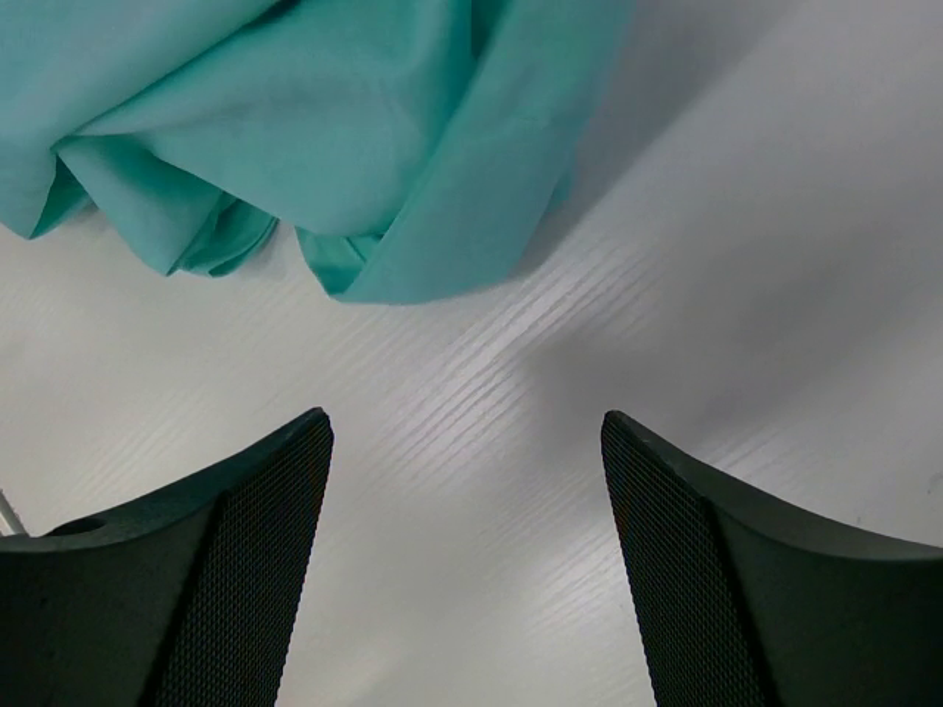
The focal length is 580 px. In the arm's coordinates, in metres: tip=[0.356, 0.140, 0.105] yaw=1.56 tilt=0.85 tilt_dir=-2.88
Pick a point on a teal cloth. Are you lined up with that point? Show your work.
Teal cloth: pixel (204, 92)
Where the gripper would land if lowered straight down: (531, 384)
Error right in the picture: about -0.088 m
Error up in the picture: about 0.096 m
Picture right, in the arm's axes = (cos(yaw), sin(yaw)) = (cos(1.56), sin(1.56)) = (0.011, 1.000)
Picture up, in the arm's axes = (-sin(yaw), cos(yaw)) = (-1.000, 0.011)
Move = error right * picture right + error up * picture up = -0.088 * (0.011, 1.000) + 0.096 * (-1.000, 0.011) = (-0.097, -0.087) m
Goal = tip + move = (0.356, 0.140) + (-0.097, -0.087) = (0.259, 0.053) m
Distance to move = sqrt((-0.097)^2 + (-0.087)^2) = 0.130 m
Lined up (within 0.02 m)? 0.130 >= 0.02, so no
